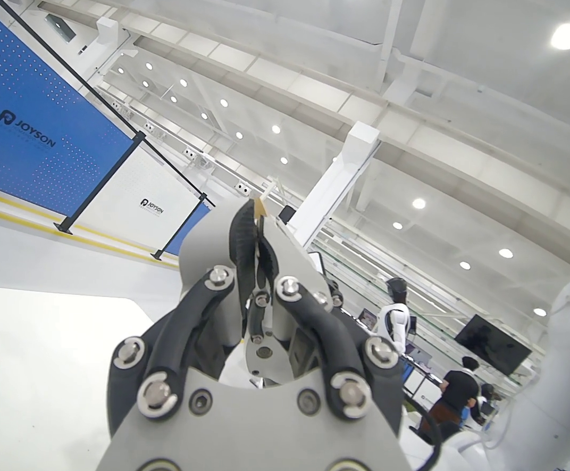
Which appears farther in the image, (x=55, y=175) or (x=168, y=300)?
(x=168, y=300)

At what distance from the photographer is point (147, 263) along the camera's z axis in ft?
9.382

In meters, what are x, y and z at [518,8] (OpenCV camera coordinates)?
(4.177, -3.991, 4.099)

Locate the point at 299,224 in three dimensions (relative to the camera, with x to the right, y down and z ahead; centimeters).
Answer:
(32.4, -24.3, 580.4)

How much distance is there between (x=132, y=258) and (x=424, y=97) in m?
7.069

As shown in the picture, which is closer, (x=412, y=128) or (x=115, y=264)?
(x=115, y=264)

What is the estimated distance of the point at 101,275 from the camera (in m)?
1.916

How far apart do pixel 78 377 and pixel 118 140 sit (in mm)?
2247

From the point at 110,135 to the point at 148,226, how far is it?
4.082 ft

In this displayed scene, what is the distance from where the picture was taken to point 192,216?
3.472m

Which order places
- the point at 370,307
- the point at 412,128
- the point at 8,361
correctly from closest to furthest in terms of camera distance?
the point at 8,361 < the point at 412,128 < the point at 370,307

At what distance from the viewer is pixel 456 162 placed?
18.863 ft

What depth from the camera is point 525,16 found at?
4.126 meters

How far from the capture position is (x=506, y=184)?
5567 millimetres

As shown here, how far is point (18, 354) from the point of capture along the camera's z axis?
0.310m

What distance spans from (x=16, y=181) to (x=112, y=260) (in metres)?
0.994

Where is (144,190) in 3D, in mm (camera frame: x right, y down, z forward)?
(-1493, -472, 2553)

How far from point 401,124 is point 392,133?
0.318m

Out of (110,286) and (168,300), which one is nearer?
(110,286)

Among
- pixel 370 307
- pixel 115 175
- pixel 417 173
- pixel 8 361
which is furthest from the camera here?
pixel 370 307

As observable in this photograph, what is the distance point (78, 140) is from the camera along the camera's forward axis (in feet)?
5.753

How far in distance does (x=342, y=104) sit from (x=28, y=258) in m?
6.678

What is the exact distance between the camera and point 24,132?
143.1 centimetres
